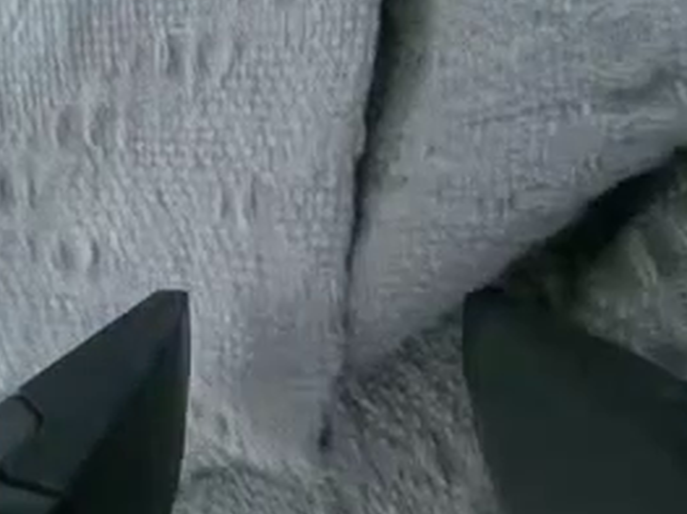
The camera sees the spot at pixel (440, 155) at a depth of 10.4 cm.
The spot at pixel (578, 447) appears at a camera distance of 8.1 cm.
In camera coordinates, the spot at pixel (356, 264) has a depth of 11.1 cm.
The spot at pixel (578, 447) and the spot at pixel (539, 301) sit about 3.5 cm from each other.
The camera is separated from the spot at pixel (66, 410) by 6.9 cm.
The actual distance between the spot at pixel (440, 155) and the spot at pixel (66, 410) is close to 5.5 cm.
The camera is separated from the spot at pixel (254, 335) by 11.6 cm.
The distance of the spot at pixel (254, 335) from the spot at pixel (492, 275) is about 3.2 cm.
